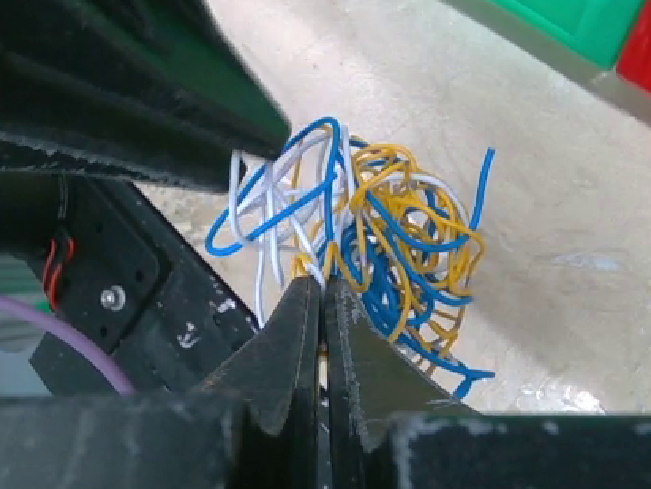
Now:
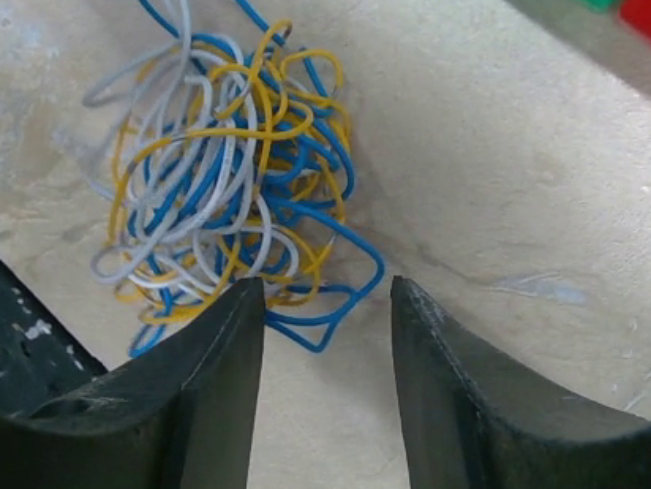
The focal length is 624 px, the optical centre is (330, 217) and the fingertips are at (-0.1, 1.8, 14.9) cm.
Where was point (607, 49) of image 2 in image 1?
[623, 97]
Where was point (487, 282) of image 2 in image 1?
[547, 258]
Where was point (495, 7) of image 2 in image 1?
[547, 73]
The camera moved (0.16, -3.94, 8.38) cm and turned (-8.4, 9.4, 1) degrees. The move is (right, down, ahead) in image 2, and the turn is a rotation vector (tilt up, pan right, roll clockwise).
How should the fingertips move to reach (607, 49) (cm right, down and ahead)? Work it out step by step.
In image 1: (623, 97)
Lens distortion: small
Corrected for the turn = (623, 97) rotated by (8.4, -9.4, -1) degrees = (512, 5)
Disparity in x = 512 - 607 = -95 px
Pixels from centre = 512 - 330 = 182 px
Depth = (focal length · move right - pixels from centre · move ahead) / disparity = (624 · 0.16 - 182 · 8.38) / (-95) = (99.84 - 1525.16) / (-95) = -1425.32 / (-95) = 15.0 cm
Right of the camera = (x - centre x) · depth / focal length = (607 - 330) · 15.0 / 624 = 6.7 cm
Down from the camera = (y - centre y) · depth / focal length = (49 - 217) · 15.0 / 624 = -4.0 cm
From the fingertips = (right, down, depth) - fingertips = (6.7, -4.0, 15.0) - (-0.1, 1.8, 14.9) = (6.8, -5.8, 0.1) cm
Between the fingers? no
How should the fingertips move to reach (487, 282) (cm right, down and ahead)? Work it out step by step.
In image 1: (547, 258)
Lens distortion: small
Corrected for the turn = (547, 258) rotated by (8.4, -9.4, -1) degrees = (437, 164)
Disparity in y = 164 - 282 = -118 px
Pixels from centre = 164 - 217 = -53 px
Depth = (focal length · move down - pixels from centre · move ahead) / disparity = (624 · (-3.94) - (-53) · 8.38) / (-118) = (-2458.56 - (-444.14)) / (-118) = -2014.42 / (-118) = 17.1 cm
Right of the camera = (x - centre x) · depth / focal length = (487 - 330) · 17.1 / 624 = 4.3 cm
Down from the camera = (y - centre y) · depth / focal length = (282 - 217) · 17.1 / 624 = 1.8 cm
From the fingertips = (right, down, depth) - fingertips = (4.3, 1.8, 17.1) - (-0.1, 1.8, 14.9) = (4.4, 0.0, 2.2) cm
Between the fingers? maybe
